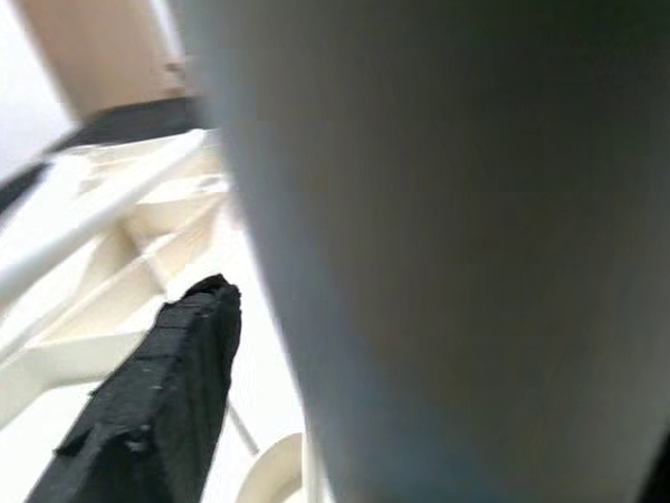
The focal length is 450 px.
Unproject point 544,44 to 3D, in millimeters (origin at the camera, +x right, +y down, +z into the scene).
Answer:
(20, -20, 42)

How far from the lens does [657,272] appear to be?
5.0 centimetres

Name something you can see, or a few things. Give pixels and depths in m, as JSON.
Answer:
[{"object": "leg", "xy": [451, 234], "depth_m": 0.049}]

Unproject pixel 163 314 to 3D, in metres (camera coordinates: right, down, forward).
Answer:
(-0.033, 0.012, 0.085)

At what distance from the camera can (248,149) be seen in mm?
53

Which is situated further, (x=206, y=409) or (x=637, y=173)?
(x=206, y=409)

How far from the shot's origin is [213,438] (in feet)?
0.263

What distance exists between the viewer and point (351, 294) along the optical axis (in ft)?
0.190

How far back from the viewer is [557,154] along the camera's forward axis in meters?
0.044

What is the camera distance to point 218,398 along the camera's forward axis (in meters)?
0.085

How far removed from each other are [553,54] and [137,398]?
6.7cm

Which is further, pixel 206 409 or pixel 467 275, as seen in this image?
pixel 206 409

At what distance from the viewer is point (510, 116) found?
4.4cm

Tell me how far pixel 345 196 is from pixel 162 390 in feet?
0.131

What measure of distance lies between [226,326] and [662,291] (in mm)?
73

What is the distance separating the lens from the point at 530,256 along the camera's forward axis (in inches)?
1.93

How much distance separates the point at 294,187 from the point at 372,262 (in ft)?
0.042
